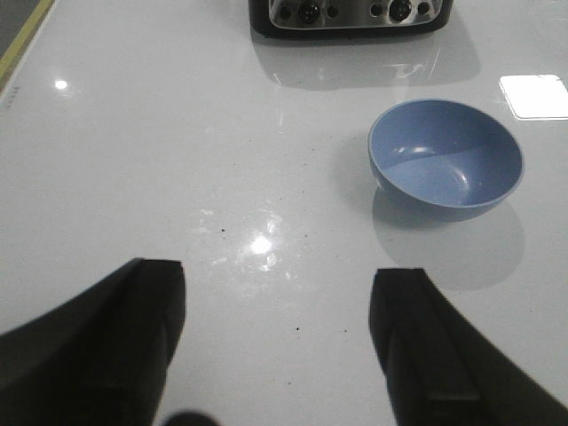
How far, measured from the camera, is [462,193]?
1.399 feet

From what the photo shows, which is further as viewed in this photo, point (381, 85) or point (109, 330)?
point (381, 85)

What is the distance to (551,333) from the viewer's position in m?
0.343

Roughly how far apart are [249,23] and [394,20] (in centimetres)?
20.2

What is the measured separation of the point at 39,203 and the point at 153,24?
325 millimetres

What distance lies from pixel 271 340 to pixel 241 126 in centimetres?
24.7

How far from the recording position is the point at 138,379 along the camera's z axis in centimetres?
7.5

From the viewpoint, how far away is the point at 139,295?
9.7cm

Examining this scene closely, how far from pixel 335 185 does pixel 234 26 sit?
31.9cm

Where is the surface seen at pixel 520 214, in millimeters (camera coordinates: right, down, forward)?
(222, 20, 414)

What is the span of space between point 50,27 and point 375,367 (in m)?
0.624

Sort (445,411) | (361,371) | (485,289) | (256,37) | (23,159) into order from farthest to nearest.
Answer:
(256,37) → (23,159) → (485,289) → (361,371) → (445,411)

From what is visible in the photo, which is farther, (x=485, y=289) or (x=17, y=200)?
(x=17, y=200)

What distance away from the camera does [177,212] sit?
421 millimetres

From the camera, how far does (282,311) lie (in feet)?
1.173

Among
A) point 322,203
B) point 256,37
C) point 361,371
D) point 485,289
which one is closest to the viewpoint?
point 361,371

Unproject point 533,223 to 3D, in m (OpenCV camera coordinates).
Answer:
(0.231, 0.028, 0.407)

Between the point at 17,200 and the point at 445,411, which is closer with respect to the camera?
the point at 445,411

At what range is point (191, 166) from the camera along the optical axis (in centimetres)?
45.8

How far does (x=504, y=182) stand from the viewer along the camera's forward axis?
383mm

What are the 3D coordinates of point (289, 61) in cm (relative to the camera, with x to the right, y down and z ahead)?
(0.7, -17.1, 56.7)

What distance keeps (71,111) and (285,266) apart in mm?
327

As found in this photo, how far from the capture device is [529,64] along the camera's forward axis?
1.810 feet
